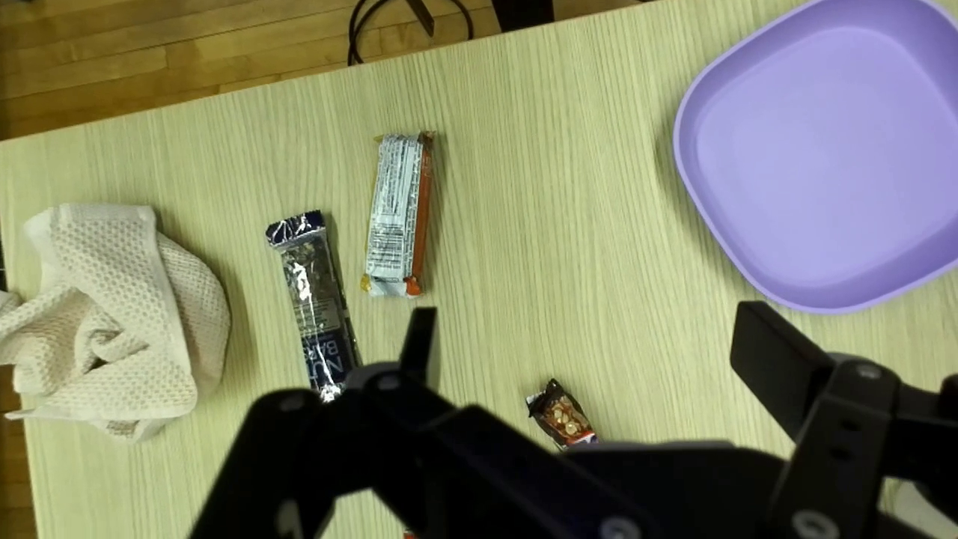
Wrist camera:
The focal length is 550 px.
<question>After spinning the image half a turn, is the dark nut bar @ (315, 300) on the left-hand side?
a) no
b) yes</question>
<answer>a</answer>
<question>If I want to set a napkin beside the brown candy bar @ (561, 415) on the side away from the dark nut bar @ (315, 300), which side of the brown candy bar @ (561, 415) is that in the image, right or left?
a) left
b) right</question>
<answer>b</answer>
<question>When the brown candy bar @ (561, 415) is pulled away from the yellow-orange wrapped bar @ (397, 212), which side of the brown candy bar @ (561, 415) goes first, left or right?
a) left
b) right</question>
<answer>b</answer>
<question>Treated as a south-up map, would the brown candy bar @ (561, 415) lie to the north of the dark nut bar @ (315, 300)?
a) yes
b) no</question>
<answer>a</answer>
